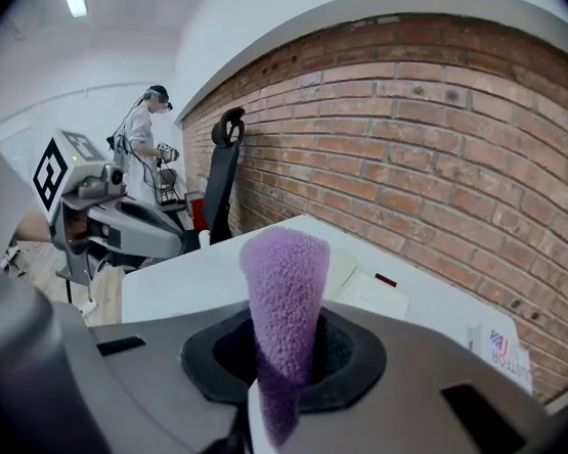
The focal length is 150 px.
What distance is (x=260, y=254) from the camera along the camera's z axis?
0.071 m

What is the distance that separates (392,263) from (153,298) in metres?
0.569

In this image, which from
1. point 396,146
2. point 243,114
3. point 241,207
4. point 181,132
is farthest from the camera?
point 181,132

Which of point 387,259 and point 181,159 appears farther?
point 181,159

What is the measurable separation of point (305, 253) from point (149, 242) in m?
0.144

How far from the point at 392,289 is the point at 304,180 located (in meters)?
0.473

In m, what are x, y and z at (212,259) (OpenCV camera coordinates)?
(-0.169, 0.077, 0.346)

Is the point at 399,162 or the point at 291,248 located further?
the point at 399,162

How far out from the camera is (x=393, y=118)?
29.7 cm

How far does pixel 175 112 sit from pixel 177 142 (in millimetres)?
651

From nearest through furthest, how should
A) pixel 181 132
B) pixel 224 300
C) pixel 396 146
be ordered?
pixel 224 300
pixel 396 146
pixel 181 132

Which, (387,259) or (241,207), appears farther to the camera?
(241,207)

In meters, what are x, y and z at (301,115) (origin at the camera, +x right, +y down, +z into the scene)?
(0.064, -0.417, 0.495)

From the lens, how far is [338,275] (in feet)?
0.748

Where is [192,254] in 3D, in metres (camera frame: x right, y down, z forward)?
(-0.226, 0.069, 0.352)

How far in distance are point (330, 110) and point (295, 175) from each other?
0.271 meters

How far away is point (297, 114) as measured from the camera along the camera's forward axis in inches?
19.91

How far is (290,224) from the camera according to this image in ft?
1.753

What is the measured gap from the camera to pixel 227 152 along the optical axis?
560mm

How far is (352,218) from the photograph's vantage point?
473mm

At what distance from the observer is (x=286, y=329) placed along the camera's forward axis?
0.060m

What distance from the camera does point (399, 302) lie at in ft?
0.622

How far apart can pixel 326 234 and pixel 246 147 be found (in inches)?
26.42
